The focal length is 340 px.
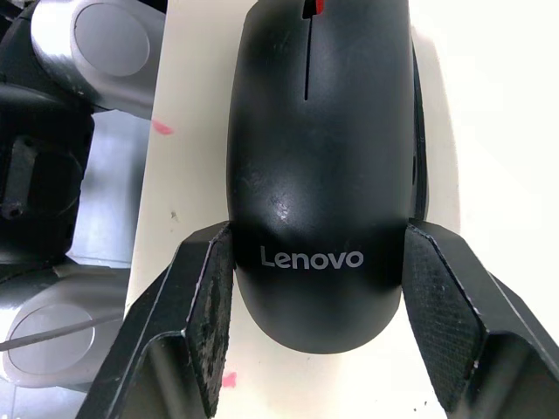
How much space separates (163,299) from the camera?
63 millimetres

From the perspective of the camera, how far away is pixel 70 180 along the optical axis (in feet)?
0.890

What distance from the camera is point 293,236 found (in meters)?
0.086

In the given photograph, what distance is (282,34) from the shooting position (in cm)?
9.2

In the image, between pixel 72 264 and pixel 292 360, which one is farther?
pixel 72 264

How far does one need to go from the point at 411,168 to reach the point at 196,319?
69mm

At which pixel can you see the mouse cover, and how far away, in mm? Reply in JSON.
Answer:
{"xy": [320, 174], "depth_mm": 85}

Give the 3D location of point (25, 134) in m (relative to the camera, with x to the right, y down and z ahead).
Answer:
(-0.175, -0.050, 0.234)

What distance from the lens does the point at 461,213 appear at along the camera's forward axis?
0.403ft

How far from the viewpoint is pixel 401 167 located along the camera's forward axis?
0.091 m

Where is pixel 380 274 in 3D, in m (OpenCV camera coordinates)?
(0.026, 0.017, 0.088)

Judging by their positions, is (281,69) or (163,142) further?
(163,142)

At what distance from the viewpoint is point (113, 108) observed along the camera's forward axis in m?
0.294

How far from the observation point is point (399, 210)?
89 millimetres

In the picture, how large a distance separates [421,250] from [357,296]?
0.066 ft

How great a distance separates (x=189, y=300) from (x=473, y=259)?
55mm

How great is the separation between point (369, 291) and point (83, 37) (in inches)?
10.74

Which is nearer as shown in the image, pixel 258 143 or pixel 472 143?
pixel 258 143
